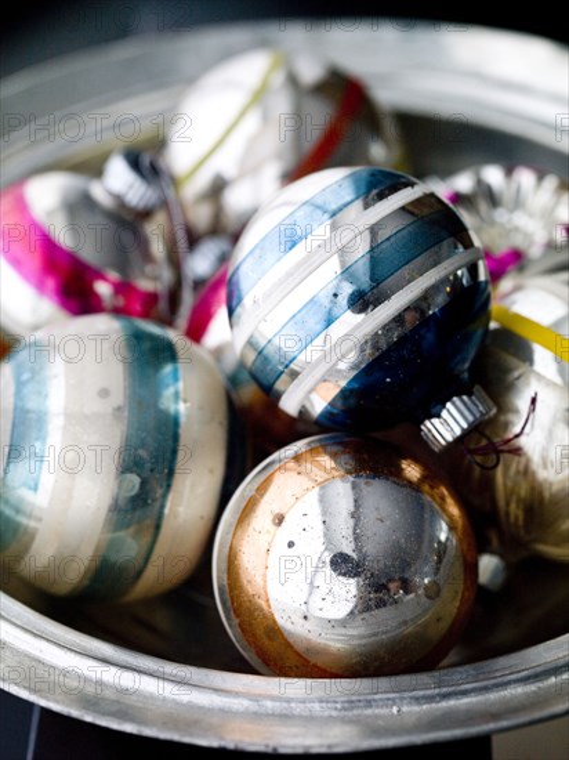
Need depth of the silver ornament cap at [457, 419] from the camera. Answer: Around 328 mm
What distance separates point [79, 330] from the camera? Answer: Around 347 mm
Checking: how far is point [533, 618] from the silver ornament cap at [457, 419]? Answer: Around 59 mm
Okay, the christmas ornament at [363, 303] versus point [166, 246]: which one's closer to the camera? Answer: The christmas ornament at [363, 303]
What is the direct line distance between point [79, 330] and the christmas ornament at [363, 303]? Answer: Around 73 mm
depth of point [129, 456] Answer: Around 331 mm
